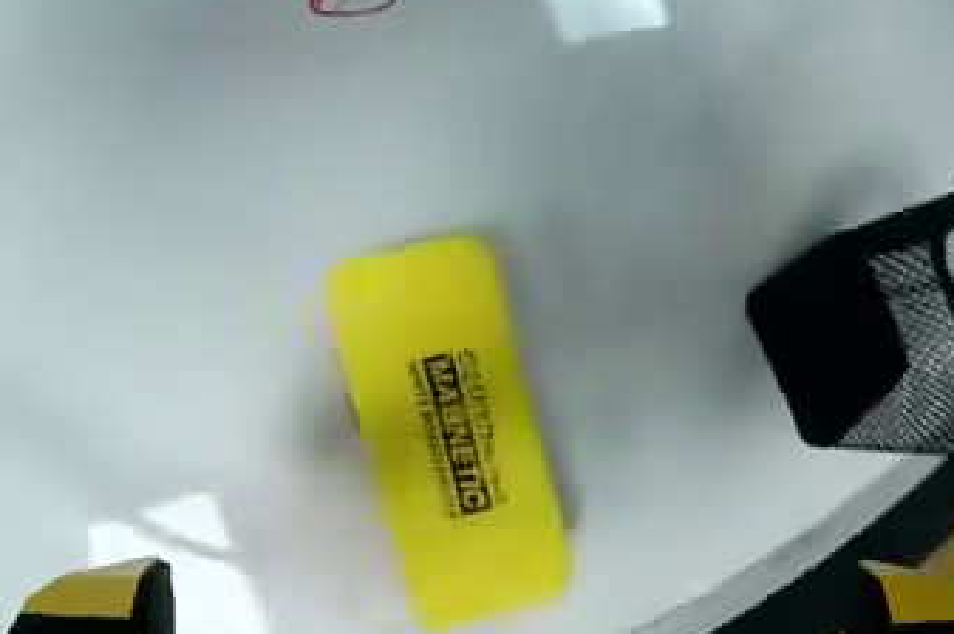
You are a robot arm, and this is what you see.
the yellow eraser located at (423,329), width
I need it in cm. The yellow eraser located at (423,329): about 4.6 centimeters.
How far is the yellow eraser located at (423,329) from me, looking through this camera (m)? Around 0.163 meters.
